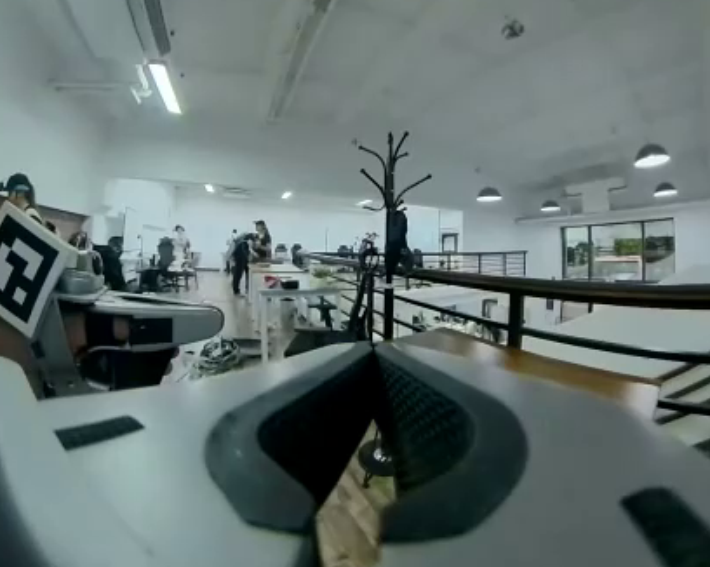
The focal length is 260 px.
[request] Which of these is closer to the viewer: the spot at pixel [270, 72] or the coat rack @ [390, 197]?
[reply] Comparing how far the spot at pixel [270, 72] and the coat rack @ [390, 197] are from the camera, the nearer is the coat rack @ [390, 197].
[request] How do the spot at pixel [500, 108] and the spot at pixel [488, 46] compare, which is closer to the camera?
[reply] Measured from the camera, the closer of the spot at pixel [500, 108] and the spot at pixel [488, 46] is the spot at pixel [488, 46].
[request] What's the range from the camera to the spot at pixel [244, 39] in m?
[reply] In camera coordinates, the spot at pixel [244, 39] has a depth of 2.06 metres.
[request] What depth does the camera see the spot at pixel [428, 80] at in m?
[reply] The spot at pixel [428, 80] is at a depth of 2.86 metres.
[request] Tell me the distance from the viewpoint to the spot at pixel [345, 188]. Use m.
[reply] Along the camera's viewing axis, the spot at pixel [345, 188] is 4.71 metres out.
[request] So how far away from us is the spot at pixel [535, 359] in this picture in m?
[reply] The depth of the spot at pixel [535, 359] is 0.87 metres.
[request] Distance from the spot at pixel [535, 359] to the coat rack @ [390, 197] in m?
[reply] The vector from the coat rack @ [390, 197] to the spot at pixel [535, 359] has a length of 0.93 metres.
